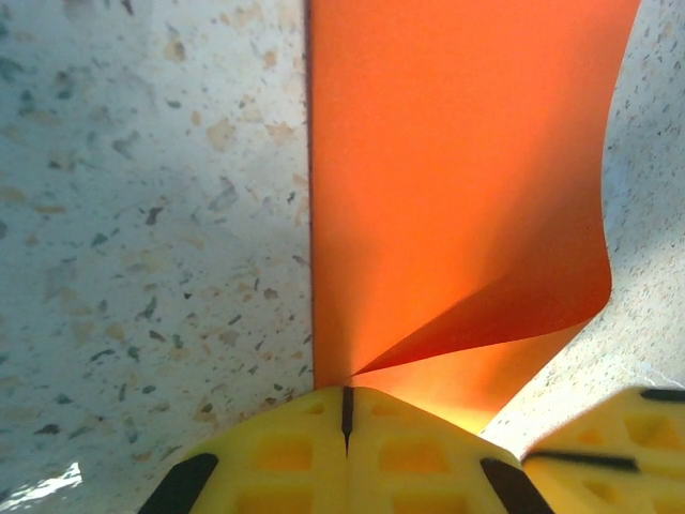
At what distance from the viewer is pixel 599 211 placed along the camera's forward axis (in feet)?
0.440

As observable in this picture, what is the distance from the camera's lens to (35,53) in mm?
43

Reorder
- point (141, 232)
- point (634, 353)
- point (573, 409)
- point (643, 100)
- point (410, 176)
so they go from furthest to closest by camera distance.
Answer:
1. point (634, 353)
2. point (573, 409)
3. point (643, 100)
4. point (410, 176)
5. point (141, 232)

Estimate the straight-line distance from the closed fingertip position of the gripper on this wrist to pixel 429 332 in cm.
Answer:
2.8

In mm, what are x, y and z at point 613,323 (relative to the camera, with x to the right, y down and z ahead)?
(124, 31, 188)

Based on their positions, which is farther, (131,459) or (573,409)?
(573,409)

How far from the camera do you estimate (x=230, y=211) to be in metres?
0.062

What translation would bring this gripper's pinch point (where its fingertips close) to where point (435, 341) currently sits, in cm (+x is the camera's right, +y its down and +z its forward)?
(2.2, -1.3, 1.3)

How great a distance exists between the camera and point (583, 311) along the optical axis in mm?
158

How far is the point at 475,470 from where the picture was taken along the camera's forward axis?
6.0 centimetres

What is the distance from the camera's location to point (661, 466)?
0.087m

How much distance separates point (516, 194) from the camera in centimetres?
10.3

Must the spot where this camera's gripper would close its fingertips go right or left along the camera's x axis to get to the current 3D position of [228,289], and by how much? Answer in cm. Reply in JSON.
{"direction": "left", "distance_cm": 2.0}

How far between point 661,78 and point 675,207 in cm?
7.6

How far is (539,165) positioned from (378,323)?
0.190 feet

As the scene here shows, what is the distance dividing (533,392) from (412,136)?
13.0cm

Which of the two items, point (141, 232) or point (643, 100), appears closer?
point (141, 232)

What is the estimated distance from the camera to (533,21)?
0.084 m

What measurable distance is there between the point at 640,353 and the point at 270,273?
0.253 m

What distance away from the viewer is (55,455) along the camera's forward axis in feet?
0.199

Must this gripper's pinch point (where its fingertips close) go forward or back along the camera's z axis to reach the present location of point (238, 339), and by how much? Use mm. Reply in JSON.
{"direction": "back", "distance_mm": 21}

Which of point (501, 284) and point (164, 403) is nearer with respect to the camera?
point (164, 403)

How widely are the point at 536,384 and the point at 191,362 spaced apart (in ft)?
0.462

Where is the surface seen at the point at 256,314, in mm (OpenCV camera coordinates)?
(-15, 10, 72)

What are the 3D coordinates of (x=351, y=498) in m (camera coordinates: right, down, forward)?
(0.001, 0.032, 0.054)

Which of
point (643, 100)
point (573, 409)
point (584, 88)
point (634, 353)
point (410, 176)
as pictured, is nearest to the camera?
point (410, 176)
